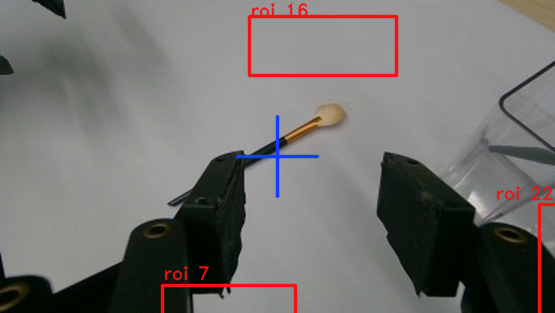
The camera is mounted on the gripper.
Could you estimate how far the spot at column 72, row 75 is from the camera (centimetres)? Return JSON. {"result_cm": 34.7}
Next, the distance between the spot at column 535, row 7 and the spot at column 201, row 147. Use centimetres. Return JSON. {"result_cm": 37.0}
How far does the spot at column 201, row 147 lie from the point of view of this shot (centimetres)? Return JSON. {"result_cm": 27.9}
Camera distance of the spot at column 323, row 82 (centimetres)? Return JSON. {"result_cm": 29.0}
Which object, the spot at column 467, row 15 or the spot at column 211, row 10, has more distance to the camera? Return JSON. {"result": "spot at column 211, row 10"}
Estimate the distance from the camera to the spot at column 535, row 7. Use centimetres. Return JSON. {"result_cm": 32.0}
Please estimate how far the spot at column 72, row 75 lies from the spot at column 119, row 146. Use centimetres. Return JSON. {"result_cm": 12.4}
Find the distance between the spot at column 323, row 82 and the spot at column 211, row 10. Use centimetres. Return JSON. {"result_cm": 17.0}
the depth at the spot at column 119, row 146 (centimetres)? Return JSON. {"result_cm": 29.4}
